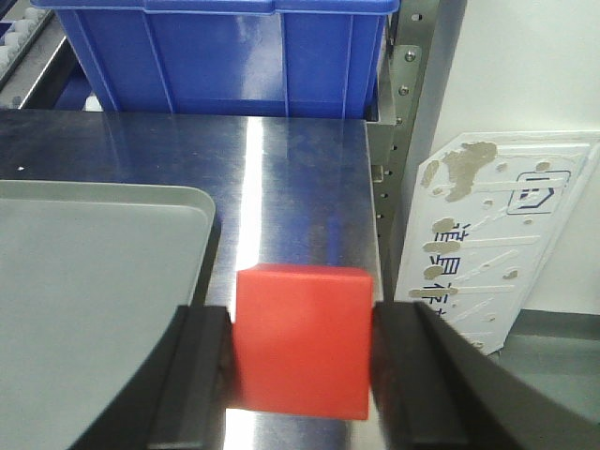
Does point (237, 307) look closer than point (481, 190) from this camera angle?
Yes

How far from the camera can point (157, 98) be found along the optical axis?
0.54 metres

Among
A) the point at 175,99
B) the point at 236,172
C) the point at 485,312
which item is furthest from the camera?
the point at 485,312

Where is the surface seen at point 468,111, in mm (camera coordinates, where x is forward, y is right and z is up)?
(774, 280, 164)

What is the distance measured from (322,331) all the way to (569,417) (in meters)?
0.05

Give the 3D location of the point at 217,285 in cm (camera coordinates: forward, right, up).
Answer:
(36.3, -6.4, -5.9)

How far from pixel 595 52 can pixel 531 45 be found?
0.10 metres

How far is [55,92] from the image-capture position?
63.7 cm

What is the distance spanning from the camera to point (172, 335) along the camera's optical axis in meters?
0.10

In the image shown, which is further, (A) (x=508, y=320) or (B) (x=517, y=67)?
(A) (x=508, y=320)

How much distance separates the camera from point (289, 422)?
0.953 ft

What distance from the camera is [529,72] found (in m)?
0.73

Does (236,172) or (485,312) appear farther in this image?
(485,312)

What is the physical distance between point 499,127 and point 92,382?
2.381ft

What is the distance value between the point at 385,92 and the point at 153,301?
1.296 ft

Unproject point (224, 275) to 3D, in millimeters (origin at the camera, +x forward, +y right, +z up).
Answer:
(371, -59, -52)

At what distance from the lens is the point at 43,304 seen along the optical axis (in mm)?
341

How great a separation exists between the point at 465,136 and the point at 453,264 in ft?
1.04

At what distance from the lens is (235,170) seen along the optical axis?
471 millimetres

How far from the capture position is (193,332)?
10.1cm

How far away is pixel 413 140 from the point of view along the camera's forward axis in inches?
33.57

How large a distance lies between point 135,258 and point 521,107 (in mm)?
668

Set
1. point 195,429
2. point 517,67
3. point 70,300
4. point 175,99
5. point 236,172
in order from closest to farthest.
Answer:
1. point 195,429
2. point 70,300
3. point 236,172
4. point 175,99
5. point 517,67
